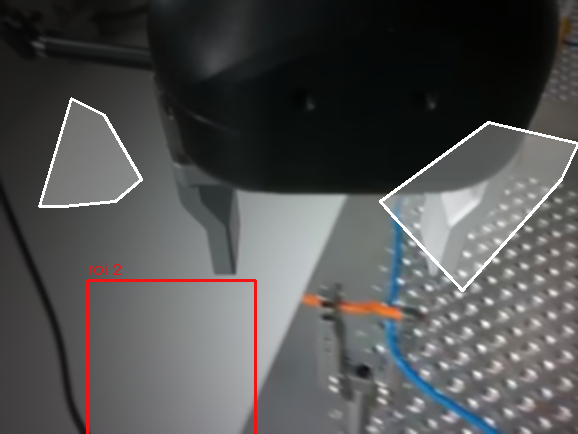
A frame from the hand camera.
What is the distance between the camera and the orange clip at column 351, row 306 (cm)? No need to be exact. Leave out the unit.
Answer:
18
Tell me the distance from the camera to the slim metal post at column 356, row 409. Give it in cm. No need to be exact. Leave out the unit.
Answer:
22
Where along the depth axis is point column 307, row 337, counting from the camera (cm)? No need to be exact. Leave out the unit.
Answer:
36
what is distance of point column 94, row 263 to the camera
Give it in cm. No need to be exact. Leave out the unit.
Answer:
131
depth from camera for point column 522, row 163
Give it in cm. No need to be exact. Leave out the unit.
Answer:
48
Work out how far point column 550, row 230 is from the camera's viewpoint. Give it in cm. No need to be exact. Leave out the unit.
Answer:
42
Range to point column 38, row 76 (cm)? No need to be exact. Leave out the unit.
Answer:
205
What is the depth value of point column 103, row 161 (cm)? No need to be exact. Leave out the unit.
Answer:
164
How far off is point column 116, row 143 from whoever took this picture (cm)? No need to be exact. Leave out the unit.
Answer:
171
